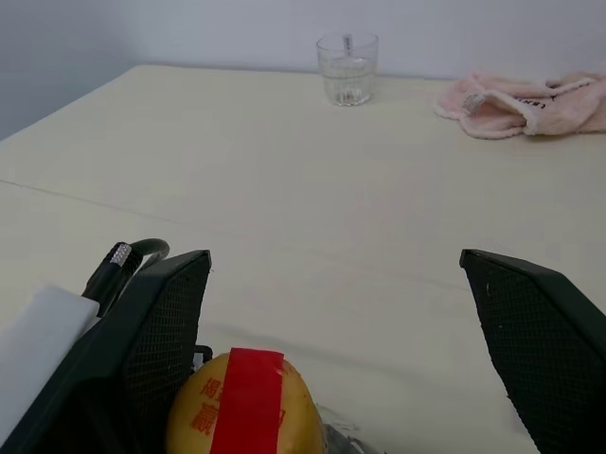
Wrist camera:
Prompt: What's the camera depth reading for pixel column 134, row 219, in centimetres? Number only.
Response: 40.0

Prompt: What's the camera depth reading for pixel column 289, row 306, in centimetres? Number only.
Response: 29.0

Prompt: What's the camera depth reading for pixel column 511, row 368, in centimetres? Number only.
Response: 8.0

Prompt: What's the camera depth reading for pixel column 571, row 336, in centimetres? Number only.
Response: 6.2

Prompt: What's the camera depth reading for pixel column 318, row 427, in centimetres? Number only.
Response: 7.2

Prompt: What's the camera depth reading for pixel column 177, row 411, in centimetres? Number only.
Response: 6.8

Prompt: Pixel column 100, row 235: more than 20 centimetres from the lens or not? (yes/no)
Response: yes

